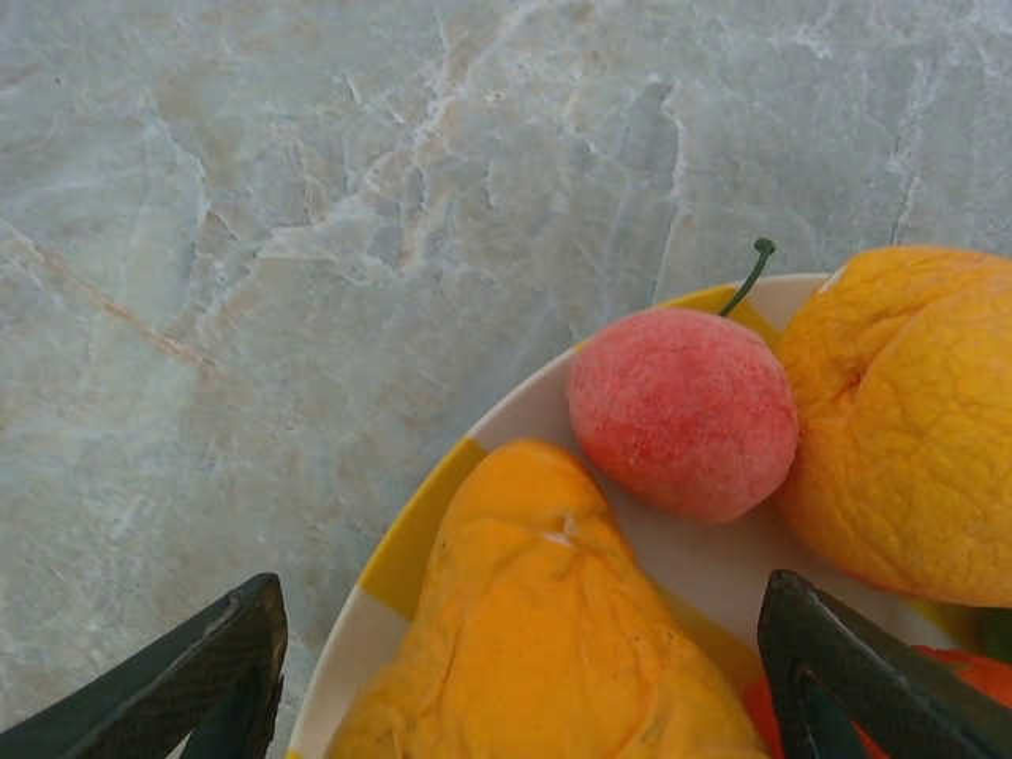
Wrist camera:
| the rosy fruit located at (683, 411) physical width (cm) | 3.6 |
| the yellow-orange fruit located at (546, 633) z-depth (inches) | 3.2 |
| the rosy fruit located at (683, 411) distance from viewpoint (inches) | 3.9 |
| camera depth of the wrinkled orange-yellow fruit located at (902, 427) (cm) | 9.4 |
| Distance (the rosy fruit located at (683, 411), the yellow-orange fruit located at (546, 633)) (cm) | 4.1 |
